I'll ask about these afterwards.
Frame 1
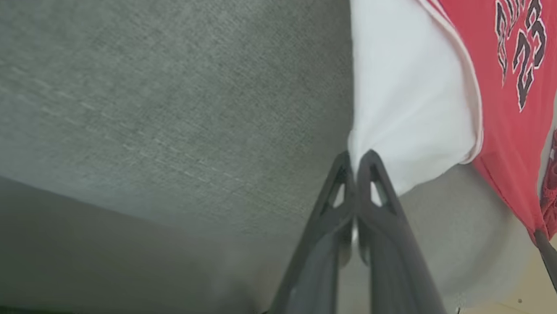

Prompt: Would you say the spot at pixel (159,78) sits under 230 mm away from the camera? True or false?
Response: true

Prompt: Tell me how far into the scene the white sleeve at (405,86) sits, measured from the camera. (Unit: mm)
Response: ~149 mm

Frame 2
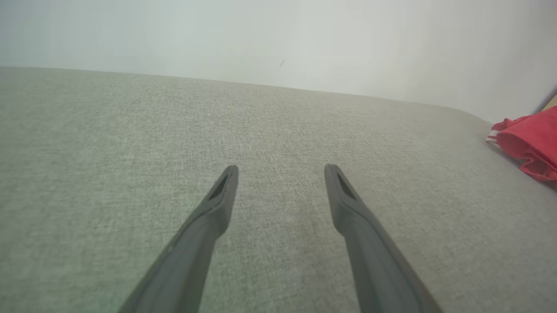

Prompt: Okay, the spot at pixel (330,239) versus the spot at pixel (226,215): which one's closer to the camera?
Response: the spot at pixel (226,215)

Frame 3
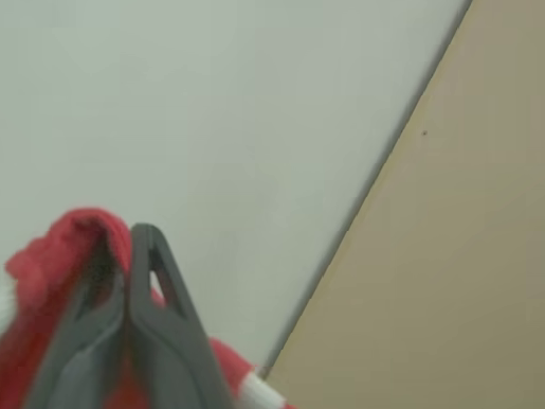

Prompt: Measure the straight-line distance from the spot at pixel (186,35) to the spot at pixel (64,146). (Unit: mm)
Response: ~229 mm

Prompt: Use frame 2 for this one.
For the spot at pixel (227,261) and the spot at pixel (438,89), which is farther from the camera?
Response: the spot at pixel (438,89)

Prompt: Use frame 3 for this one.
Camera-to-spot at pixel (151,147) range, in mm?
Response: ~628 mm

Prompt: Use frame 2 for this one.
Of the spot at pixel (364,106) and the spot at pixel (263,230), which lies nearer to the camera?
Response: the spot at pixel (263,230)

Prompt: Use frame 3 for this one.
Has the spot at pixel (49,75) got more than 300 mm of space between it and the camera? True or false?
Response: true

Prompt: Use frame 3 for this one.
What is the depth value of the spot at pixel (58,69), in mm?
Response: ~521 mm

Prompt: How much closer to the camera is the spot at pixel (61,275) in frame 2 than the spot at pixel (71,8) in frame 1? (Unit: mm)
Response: 40 mm

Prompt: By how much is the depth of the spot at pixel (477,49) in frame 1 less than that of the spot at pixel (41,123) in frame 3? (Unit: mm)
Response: 322 mm

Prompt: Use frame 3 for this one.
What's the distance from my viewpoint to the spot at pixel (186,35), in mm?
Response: ~669 mm

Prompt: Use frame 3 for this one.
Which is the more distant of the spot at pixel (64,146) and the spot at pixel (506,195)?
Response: the spot at pixel (506,195)

